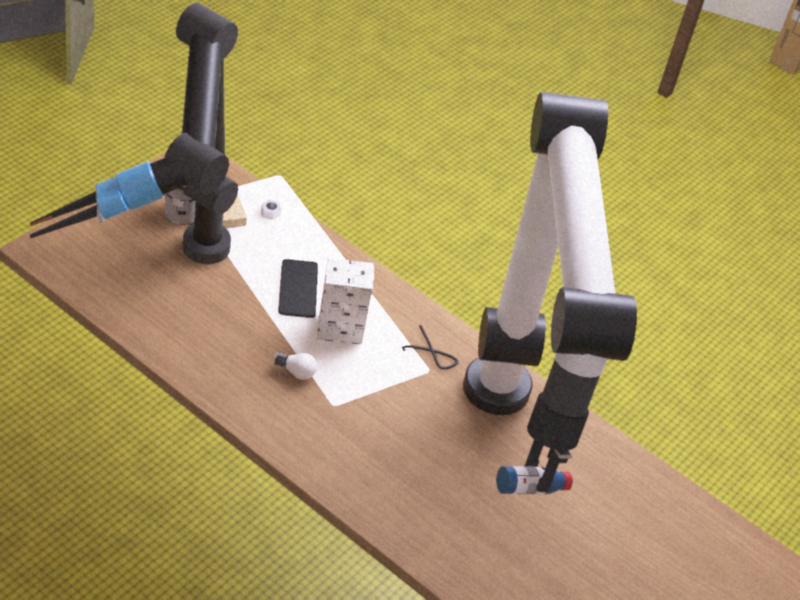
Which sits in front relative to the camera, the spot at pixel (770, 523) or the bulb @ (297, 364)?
The bulb @ (297, 364).
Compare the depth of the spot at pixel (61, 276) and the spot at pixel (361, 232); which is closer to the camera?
The spot at pixel (61, 276).
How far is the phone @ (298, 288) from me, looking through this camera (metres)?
2.96 m.
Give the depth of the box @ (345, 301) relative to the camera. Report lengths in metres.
2.81 m.
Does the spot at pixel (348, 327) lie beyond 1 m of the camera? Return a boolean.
True
